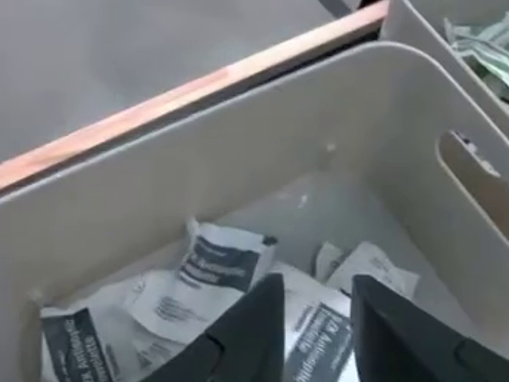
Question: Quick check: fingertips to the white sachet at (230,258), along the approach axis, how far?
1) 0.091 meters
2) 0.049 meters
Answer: 1)

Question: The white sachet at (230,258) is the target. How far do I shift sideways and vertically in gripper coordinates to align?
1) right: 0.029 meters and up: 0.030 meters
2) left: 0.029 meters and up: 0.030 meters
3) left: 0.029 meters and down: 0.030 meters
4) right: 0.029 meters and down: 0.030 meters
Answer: 3)

